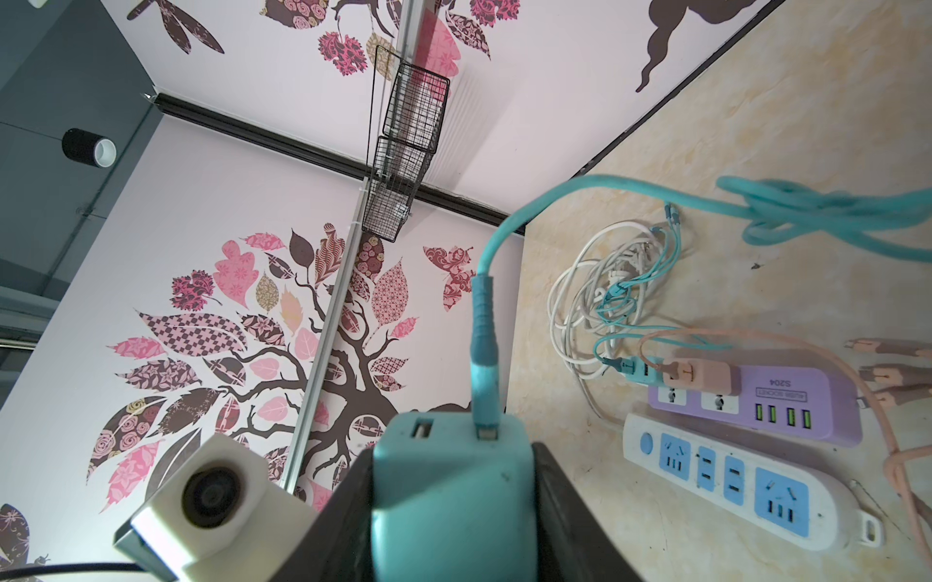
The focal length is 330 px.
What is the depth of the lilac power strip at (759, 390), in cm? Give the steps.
Physical size ≈ 5.0 cm
Edges: (752, 427), (764, 366)
Size in the image = √((764 - 752)² + (427 - 366)²) = 62 px
Depth = focal length · physical size / size in the image = 330 · 5.0 / 62 = 26.6 cm
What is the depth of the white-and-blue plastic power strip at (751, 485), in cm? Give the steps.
Physical size ≈ 5.4 cm
Edges: (737, 515), (766, 455)
Size in the image = √((766 - 737)² + (515 - 455)²) = 67 px
Depth = focal length · physical size / size in the image = 330 · 5.4 / 67 = 26.6 cm
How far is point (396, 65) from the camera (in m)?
0.578
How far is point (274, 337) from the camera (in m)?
0.730
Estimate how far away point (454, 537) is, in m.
0.072
